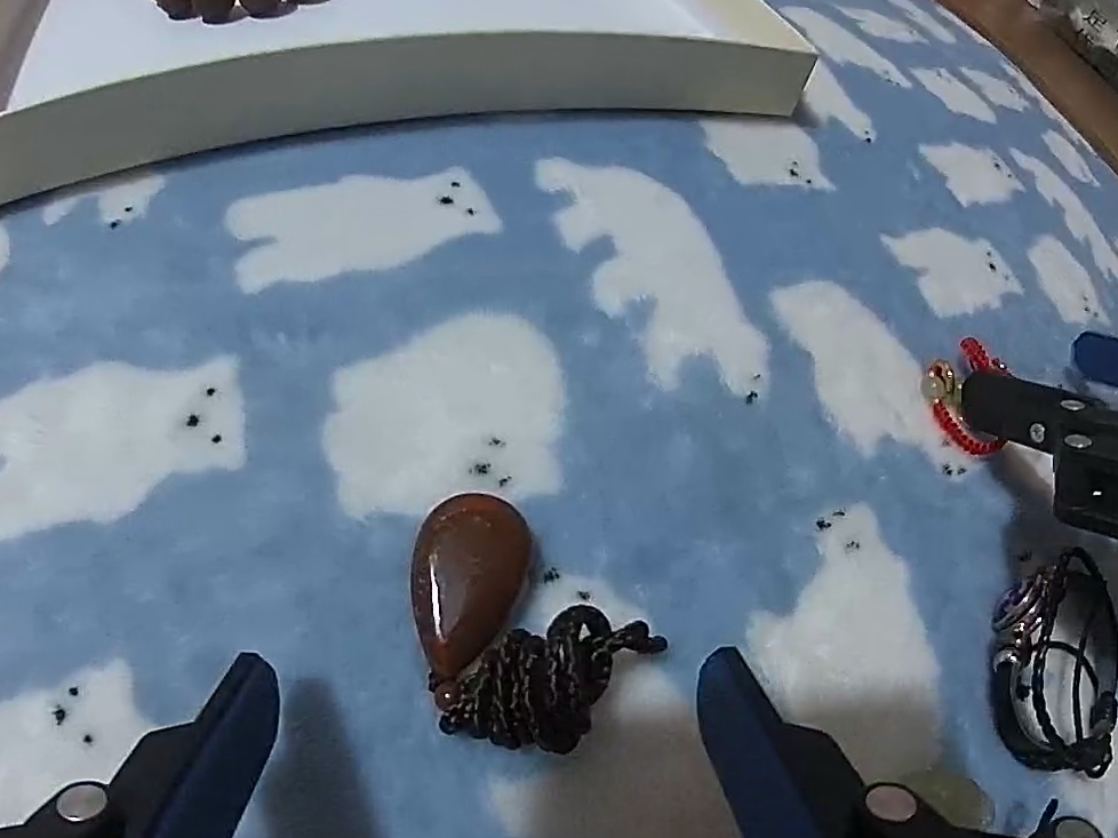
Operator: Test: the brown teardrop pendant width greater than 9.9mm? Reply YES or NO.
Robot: YES
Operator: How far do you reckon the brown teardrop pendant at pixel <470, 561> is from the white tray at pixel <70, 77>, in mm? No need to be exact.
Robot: 251mm
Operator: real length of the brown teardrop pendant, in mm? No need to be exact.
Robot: 37mm
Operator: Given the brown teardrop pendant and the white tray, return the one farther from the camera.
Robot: the white tray
